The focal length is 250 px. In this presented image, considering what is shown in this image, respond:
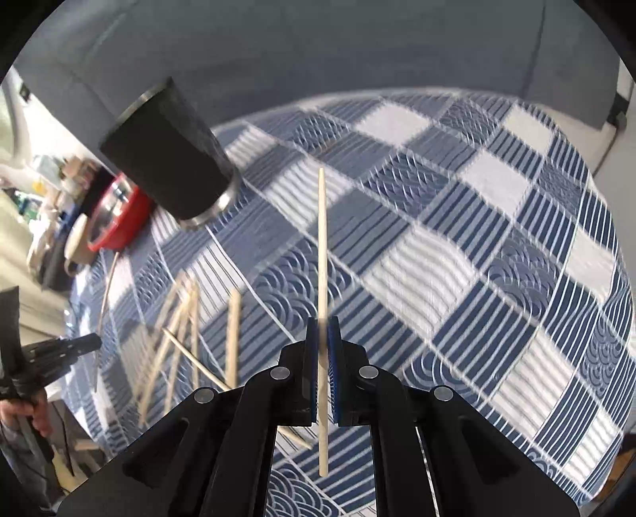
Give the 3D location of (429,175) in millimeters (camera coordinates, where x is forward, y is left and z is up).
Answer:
(224, -117, 92)

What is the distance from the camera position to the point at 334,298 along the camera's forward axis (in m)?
0.202

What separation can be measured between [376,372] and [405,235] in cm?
15.9

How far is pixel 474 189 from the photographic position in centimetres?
20.4

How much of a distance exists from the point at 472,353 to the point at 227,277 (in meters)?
0.235

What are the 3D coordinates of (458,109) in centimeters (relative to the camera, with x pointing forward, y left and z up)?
(24.6, -19.4, 21.4)

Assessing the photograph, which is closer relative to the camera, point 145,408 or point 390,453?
point 390,453

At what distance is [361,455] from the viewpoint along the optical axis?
144 mm

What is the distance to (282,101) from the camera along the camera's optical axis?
329 millimetres

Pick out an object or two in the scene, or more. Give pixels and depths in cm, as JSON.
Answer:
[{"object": "black cup", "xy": [166, 156], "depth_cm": 18.9}, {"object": "loose chopsticks", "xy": [187, 325], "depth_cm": 22.9}]

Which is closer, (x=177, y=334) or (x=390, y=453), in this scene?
(x=390, y=453)

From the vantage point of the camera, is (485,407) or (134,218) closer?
(485,407)

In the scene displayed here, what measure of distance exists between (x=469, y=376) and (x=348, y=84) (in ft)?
1.274

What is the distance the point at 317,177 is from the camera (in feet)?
0.852

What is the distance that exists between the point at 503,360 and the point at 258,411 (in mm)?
188

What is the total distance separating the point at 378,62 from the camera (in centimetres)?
24.7

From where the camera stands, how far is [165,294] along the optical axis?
25.7cm

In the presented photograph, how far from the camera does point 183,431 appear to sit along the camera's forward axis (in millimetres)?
45
